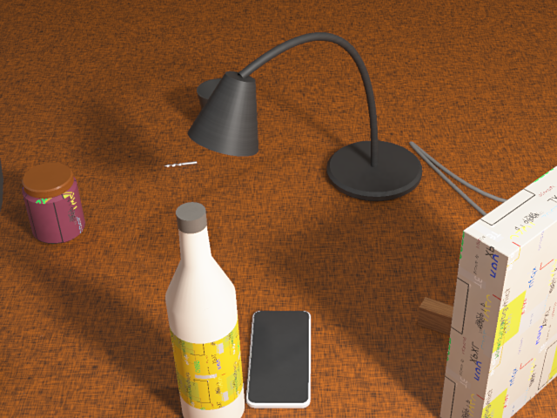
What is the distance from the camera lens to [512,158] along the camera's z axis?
1474mm

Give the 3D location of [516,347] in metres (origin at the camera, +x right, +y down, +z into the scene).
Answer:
(0.257, 0.149, 0.967)

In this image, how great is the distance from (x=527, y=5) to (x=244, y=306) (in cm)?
106.6

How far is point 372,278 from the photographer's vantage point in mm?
1256

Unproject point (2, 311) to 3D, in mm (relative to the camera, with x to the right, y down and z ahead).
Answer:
(-378, 140, 1227)

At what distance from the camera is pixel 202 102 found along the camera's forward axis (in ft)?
4.95

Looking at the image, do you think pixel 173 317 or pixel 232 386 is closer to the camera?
pixel 173 317

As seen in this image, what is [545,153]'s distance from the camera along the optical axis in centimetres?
148.0

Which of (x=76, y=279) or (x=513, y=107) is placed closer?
(x=76, y=279)

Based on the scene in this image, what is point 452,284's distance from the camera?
1241 millimetres

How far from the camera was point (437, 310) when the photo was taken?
115.4cm

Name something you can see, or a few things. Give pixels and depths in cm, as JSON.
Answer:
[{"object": "block", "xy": [435, 315], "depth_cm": 115.5}, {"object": "bottle", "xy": [204, 325], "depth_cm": 94.6}]

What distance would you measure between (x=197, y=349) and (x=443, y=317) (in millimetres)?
350

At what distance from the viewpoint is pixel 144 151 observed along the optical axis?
4.990 feet

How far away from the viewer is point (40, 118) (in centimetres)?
161.5

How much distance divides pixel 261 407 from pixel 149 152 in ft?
1.93

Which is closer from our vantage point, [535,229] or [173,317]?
[535,229]

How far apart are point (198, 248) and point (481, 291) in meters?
0.29
